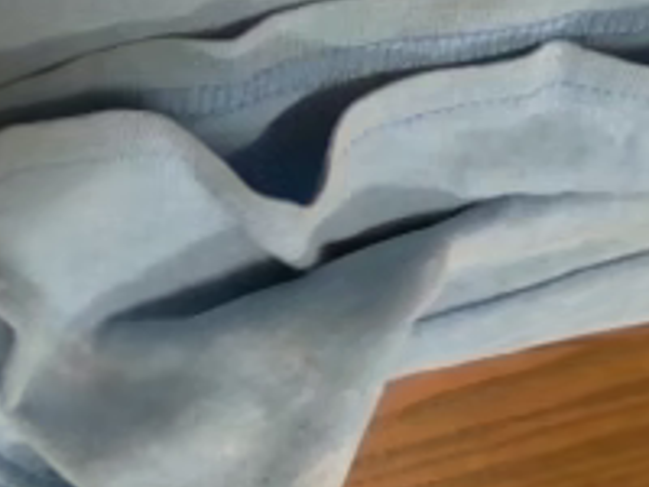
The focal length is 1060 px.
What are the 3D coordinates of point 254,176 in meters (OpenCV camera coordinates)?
(-0.012, -0.012, 0.183)

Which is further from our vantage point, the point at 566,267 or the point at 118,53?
the point at 566,267

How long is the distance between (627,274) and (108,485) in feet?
0.41

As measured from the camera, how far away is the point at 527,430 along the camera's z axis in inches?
11.74

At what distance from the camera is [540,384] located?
287 millimetres

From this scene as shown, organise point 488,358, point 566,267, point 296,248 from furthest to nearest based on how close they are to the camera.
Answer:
point 488,358 > point 566,267 > point 296,248

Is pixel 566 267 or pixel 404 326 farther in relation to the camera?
pixel 566 267

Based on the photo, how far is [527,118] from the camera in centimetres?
19.3

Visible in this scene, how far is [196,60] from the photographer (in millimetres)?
171

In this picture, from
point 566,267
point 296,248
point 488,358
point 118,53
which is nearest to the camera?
point 118,53

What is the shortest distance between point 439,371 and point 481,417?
0.083ft

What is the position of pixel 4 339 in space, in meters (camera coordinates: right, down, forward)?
(-0.056, 0.017, 0.185)

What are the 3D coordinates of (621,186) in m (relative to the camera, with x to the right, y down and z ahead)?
(0.059, -0.011, 0.209)

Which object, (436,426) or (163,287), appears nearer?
(163,287)

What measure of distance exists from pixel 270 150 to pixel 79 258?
0.04 m

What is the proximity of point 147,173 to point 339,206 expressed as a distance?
1.47 inches

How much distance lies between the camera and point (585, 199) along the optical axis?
0.21m

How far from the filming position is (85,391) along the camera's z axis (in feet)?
0.62

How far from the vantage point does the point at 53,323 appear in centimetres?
18.3

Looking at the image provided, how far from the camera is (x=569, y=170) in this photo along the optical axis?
0.20 m

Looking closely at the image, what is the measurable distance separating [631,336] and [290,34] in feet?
0.50

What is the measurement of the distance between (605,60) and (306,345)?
7.4 centimetres

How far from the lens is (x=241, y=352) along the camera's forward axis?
0.628ft
